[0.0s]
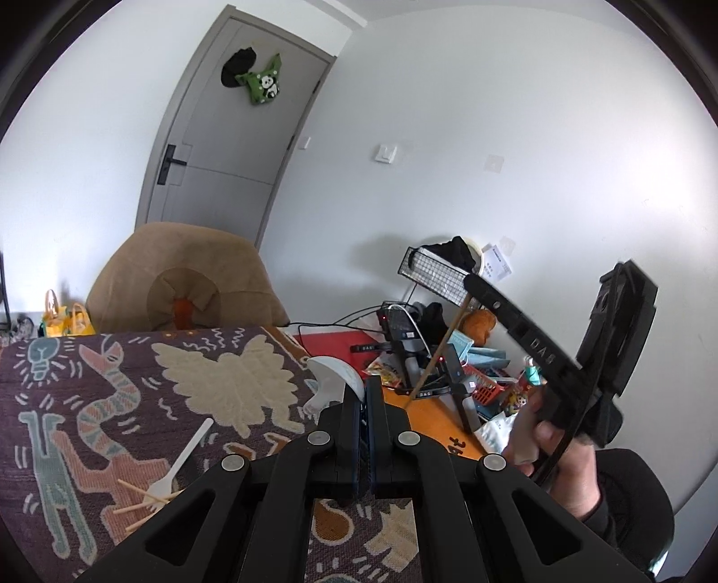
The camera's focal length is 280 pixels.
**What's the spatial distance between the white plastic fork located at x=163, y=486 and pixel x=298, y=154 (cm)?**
174.9 cm

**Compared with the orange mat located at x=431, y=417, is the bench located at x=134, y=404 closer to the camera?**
Yes

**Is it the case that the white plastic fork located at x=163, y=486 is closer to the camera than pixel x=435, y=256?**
Yes

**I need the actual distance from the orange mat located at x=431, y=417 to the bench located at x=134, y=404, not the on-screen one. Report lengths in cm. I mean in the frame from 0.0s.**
57.3 cm

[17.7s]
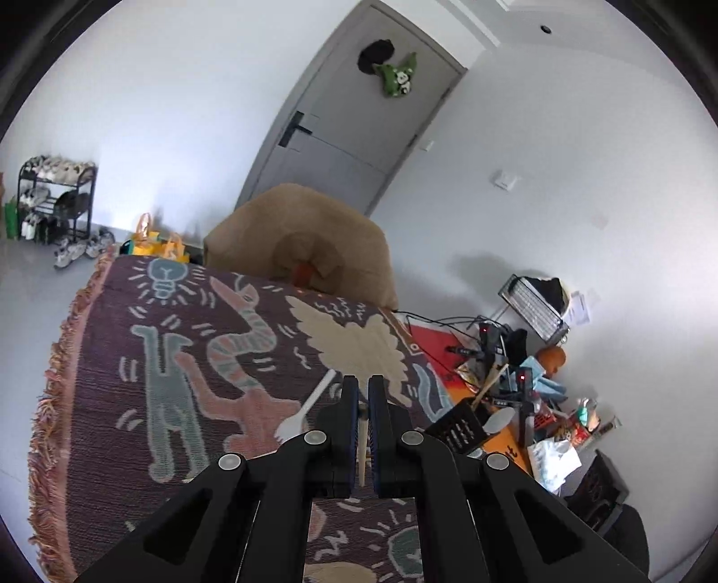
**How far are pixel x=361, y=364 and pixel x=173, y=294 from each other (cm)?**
35.6 cm

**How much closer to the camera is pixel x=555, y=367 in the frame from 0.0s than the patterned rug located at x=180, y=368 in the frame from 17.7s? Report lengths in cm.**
15.9 cm

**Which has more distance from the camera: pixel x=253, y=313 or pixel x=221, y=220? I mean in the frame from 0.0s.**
Pixel x=221, y=220

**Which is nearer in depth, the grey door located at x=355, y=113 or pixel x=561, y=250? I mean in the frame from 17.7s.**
Pixel x=561, y=250

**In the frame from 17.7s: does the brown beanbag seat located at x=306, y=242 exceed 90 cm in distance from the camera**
No

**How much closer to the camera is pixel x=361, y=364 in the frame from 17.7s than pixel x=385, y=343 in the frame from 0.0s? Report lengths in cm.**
11.4 cm

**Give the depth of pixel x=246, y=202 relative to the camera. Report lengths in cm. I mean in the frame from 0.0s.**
155.0 cm

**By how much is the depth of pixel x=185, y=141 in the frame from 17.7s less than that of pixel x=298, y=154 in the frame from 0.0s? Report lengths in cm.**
40.7 cm

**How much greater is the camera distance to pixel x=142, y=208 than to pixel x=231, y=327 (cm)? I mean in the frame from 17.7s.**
80.6 cm

